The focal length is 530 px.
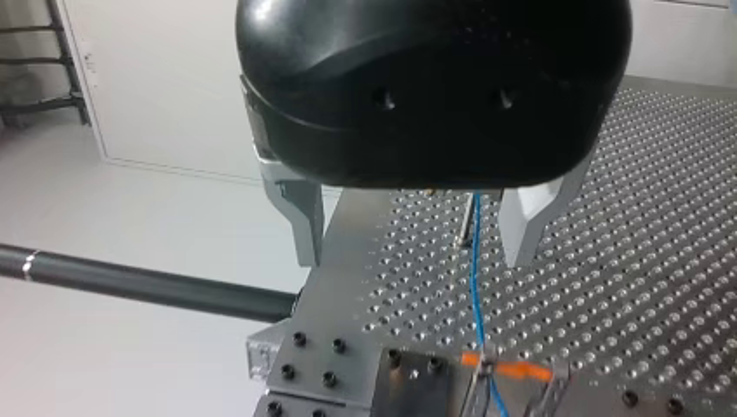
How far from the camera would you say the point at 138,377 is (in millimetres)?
1218

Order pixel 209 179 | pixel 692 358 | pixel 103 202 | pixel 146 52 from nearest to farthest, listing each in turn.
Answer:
pixel 692 358 → pixel 146 52 → pixel 103 202 → pixel 209 179

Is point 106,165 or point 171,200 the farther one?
point 106,165

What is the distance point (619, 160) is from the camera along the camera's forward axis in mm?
665

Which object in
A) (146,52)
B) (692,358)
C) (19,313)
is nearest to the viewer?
(692,358)

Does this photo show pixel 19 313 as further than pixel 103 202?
No

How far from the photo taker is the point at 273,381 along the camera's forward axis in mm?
372

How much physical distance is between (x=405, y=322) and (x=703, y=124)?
0.61 meters

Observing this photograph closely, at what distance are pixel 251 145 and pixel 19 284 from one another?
29.31 inches

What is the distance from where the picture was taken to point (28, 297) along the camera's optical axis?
1.37 meters

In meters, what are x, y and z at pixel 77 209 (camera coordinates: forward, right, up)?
(1.654, -0.921, 0.033)

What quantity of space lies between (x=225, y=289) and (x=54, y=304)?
112.9cm

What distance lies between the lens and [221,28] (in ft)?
4.87

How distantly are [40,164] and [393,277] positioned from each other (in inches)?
71.17

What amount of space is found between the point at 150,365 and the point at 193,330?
5.05 inches

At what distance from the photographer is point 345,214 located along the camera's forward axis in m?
0.54

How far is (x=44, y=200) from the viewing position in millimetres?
1677

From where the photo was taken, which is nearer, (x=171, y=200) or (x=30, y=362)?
(x=30, y=362)

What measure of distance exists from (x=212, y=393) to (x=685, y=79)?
1.35m

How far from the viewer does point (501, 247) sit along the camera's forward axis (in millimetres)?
511

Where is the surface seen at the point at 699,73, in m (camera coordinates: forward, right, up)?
(1.284, 0.791, 0.354)

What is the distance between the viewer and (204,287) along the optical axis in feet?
1.57

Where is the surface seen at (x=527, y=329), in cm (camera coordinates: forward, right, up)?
(42.8, 12.5, -8.8)
